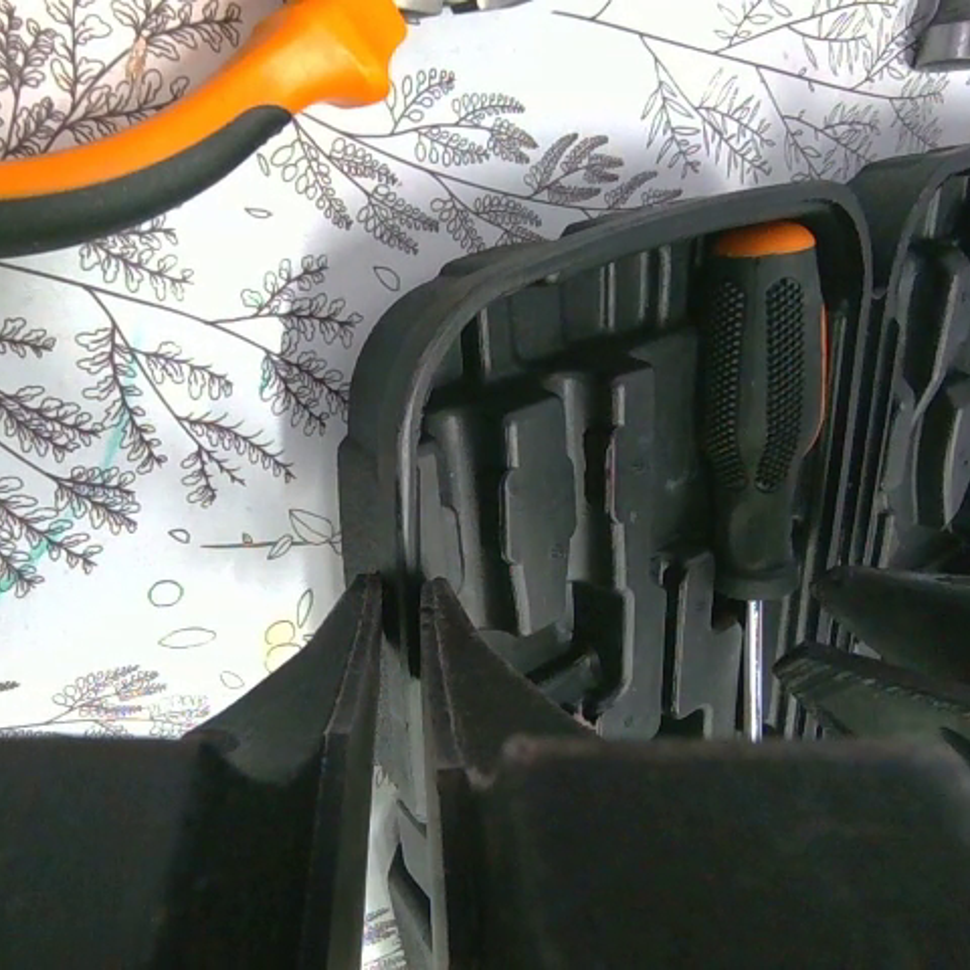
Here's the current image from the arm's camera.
Would a person carrying the pliers at (320, 51) over to the large screwdriver at (764, 308) have to move it toward the right or the left side of the photo?

right

In the displayed image, does the large screwdriver at (764, 308) lie down or up relative to the pliers at (320, 51)?

down

Is a 6 centimetres forward movement of the gripper going to undershoot the pliers at (320, 51) with the fingertips? Yes or no?

no

to bring the large screwdriver at (764, 308) to the pliers at (320, 51), closer to camera or farther from camera?

closer

